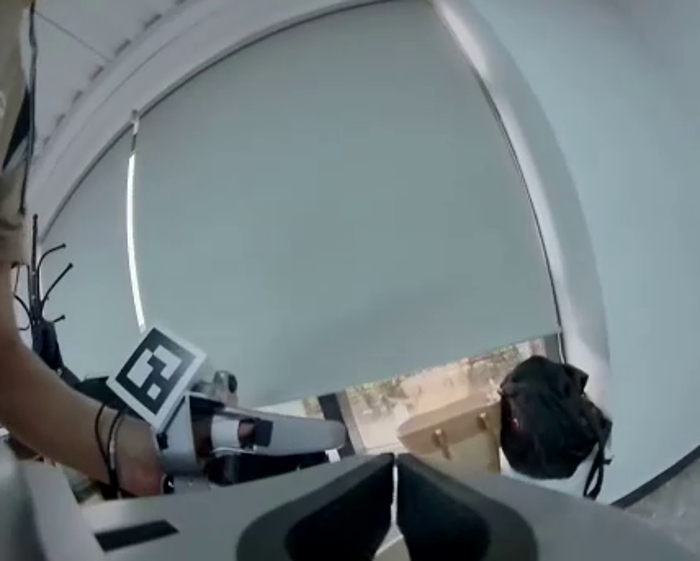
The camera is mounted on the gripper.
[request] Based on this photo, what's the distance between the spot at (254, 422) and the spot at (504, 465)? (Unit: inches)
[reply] The straight-line distance between the spot at (254, 422) and the spot at (504, 465) is 34.2 inches.
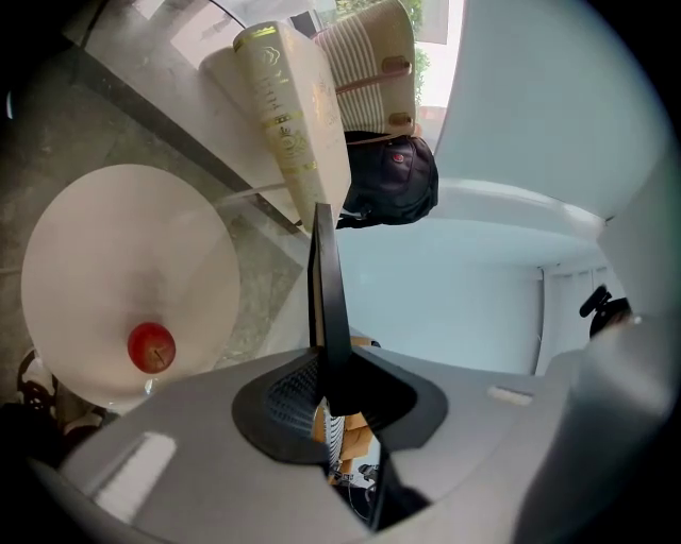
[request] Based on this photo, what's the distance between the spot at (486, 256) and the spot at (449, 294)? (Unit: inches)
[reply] The straight-line distance between the spot at (486, 256) and the spot at (449, 294) is 21.8 inches.
